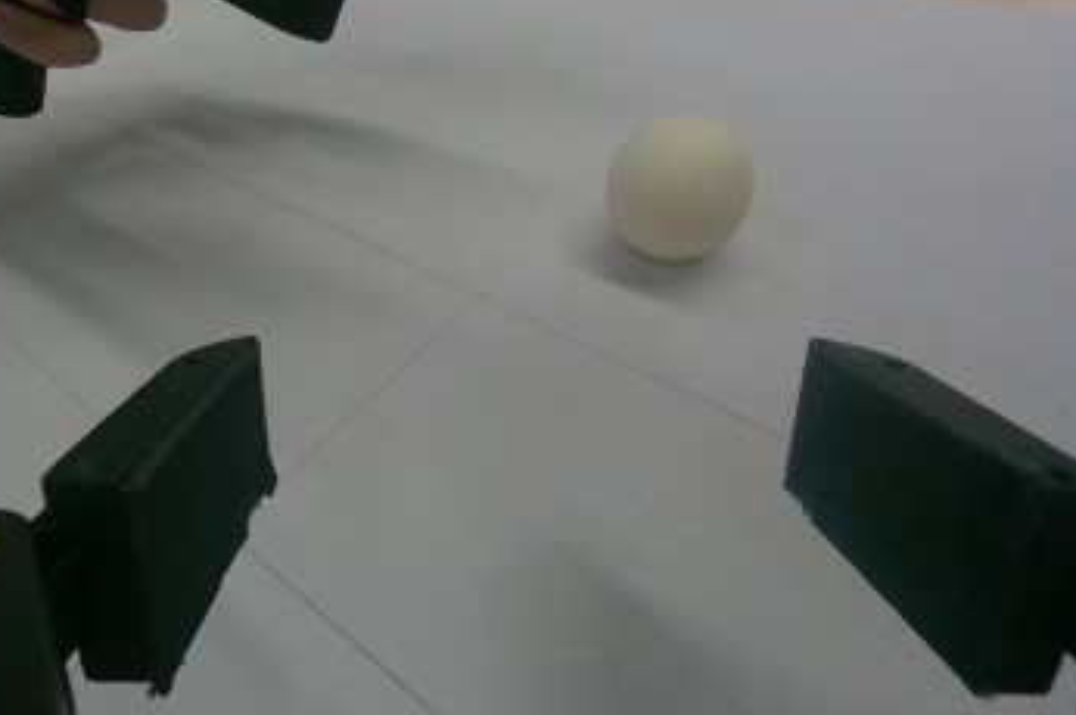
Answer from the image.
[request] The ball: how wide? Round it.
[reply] Around 4 centimetres, I'd say.
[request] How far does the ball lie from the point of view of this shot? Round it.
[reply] Its depth is about 18 centimetres.
